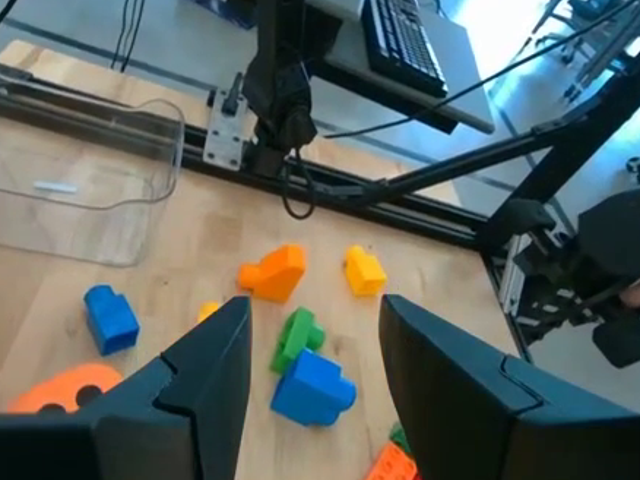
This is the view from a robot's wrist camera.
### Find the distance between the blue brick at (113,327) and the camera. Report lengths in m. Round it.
The z-distance from the camera to the blue brick at (113,327) is 0.40 metres.

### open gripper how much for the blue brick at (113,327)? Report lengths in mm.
The blue brick at (113,327) is approximately 36 millimetres in width.

